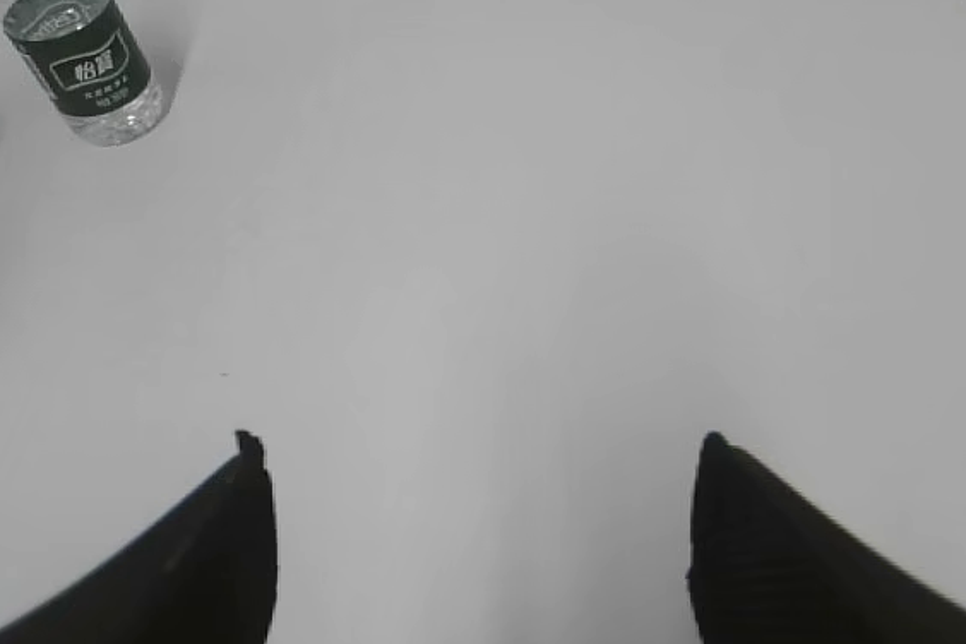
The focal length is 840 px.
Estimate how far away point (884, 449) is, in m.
0.35
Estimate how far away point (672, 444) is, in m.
0.36
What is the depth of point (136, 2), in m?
0.60
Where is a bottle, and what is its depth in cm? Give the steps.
Location: (53, 4)
Edges: (24, 60), (119, 9)
Size in the image = sqrt((119 - 24)^2 + (60 - 9)^2) = 108 px
Physical size ≈ 5.8 cm
Distance from the camera = focal length * physical size / size in the image = 840 * 5.8 / 108 = 45.1 cm
